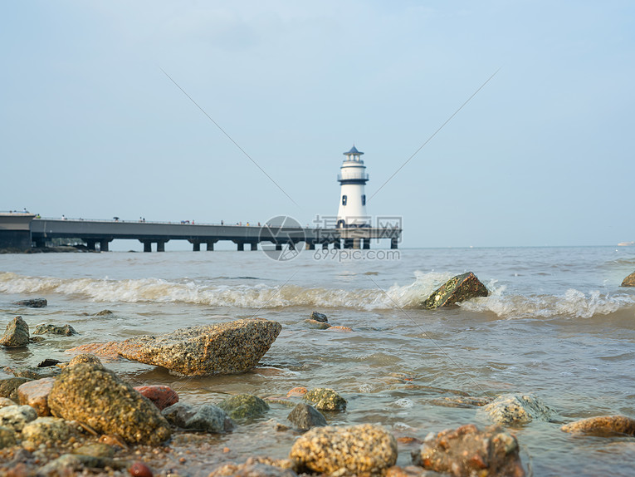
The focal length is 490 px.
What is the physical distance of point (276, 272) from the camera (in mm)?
20395

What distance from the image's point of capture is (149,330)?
7.72m

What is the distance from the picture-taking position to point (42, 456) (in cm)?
279

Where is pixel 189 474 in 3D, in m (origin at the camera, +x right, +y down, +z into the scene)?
(-0.70, 1.29, 2.71)

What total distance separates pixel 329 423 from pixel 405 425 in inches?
21.8

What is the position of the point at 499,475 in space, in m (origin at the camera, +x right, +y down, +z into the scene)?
(0.97, 1.27, 2.60)

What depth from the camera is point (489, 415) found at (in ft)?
12.0

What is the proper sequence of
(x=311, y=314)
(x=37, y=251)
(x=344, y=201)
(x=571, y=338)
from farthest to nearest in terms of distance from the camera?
(x=344, y=201)
(x=37, y=251)
(x=311, y=314)
(x=571, y=338)

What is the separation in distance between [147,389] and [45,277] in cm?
1608

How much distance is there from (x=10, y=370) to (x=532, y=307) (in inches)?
332

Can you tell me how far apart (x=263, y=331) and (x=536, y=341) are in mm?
3870

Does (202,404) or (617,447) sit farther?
(202,404)

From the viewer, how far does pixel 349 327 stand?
8106mm

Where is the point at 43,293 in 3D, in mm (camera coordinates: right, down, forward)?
(-7948, 1606, 14427)

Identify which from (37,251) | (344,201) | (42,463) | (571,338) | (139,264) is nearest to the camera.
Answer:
(42,463)

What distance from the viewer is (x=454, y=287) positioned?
10.4 m

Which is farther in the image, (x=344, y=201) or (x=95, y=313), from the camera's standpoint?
(x=344, y=201)

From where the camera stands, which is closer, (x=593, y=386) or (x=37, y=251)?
(x=593, y=386)

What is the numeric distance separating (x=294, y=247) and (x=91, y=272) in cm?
5198

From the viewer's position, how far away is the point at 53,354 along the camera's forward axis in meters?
6.05

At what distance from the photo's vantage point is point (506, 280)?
14.6 meters

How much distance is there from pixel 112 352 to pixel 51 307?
6319 millimetres

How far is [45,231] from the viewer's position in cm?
4939
